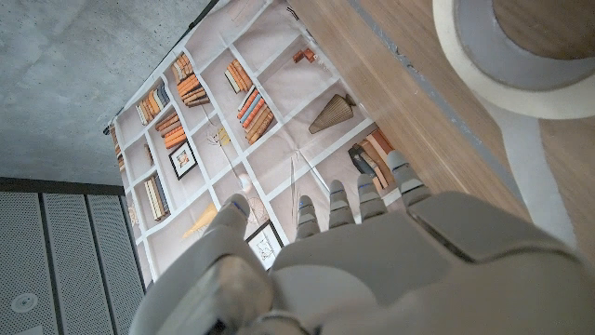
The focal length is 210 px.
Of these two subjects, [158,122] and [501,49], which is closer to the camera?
[501,49]

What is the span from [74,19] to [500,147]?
3.952ft

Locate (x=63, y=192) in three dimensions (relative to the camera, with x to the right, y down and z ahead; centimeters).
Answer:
(-135.7, 10.5, 122.4)

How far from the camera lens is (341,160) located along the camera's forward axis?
526 millimetres

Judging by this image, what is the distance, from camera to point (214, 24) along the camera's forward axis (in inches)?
30.52

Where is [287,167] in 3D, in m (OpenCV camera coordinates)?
(-0.015, -0.012, 0.571)

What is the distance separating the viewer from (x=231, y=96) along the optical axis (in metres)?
0.691

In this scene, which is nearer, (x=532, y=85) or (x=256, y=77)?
(x=532, y=85)

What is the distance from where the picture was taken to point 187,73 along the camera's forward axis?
0.792 m

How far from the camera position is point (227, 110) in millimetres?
687

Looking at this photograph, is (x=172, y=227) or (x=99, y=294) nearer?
(x=172, y=227)

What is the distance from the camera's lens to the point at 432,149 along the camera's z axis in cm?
32.7

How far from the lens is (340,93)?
1.836 ft

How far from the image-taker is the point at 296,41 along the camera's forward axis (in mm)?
632

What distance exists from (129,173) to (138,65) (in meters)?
0.483

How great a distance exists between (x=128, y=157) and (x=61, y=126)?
0.496m

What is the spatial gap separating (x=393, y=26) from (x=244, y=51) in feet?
1.904
